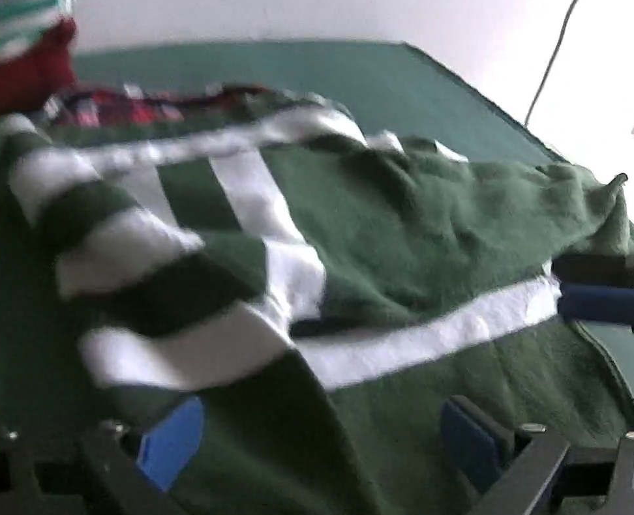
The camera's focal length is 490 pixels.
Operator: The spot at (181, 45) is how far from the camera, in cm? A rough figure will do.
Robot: Approx. 47 centimeters.
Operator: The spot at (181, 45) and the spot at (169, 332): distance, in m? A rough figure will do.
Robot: Approx. 0.40 meters.
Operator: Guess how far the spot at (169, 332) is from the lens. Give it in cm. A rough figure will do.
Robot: Approx. 18 centimeters.
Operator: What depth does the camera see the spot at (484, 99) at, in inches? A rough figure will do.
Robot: Approx. 20 inches.
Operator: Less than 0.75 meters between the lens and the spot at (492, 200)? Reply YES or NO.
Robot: YES.
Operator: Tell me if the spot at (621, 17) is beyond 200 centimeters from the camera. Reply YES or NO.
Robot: NO.
